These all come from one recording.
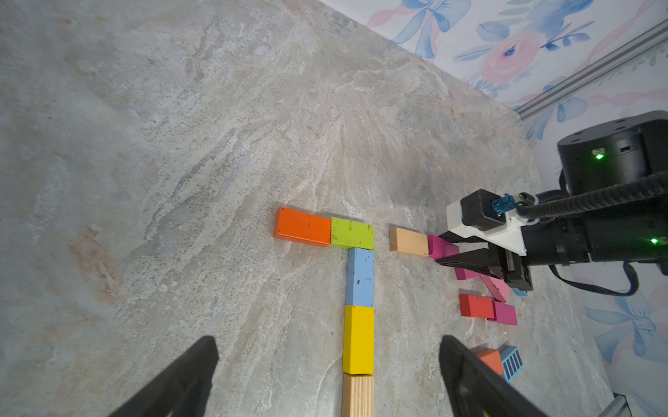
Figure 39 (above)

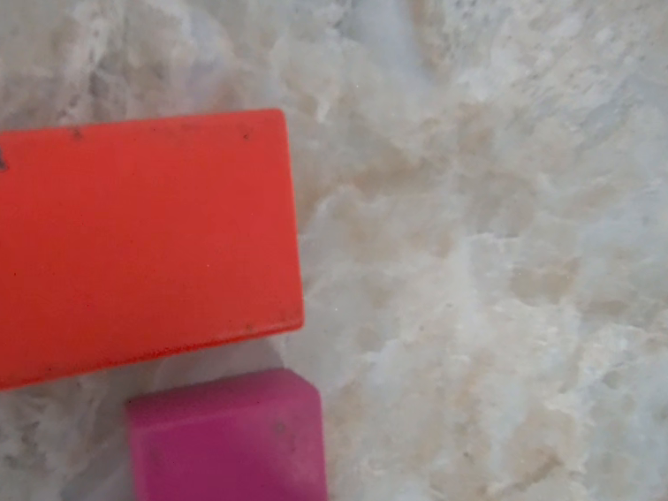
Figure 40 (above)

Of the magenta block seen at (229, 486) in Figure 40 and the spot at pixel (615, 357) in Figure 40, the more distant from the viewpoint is the spot at pixel (615, 357) in Figure 40.
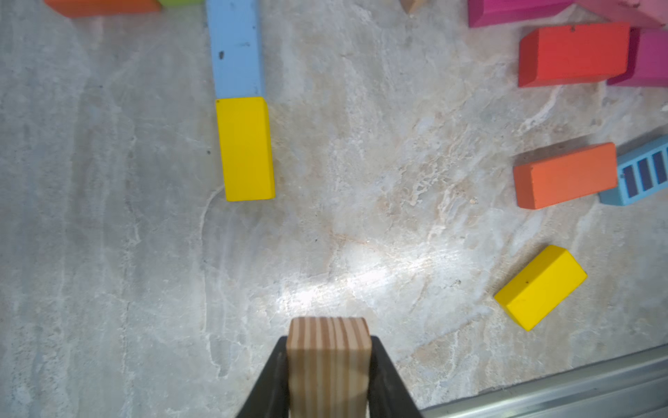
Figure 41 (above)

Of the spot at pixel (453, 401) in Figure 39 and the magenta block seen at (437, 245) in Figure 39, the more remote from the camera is the magenta block seen at (437, 245) in Figure 39.
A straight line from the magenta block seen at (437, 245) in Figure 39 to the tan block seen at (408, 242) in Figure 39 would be 5.4 cm long.
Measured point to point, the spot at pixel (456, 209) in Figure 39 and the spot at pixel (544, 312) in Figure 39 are 39.7 cm apart.
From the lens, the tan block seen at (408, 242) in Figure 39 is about 31.5 cm away.
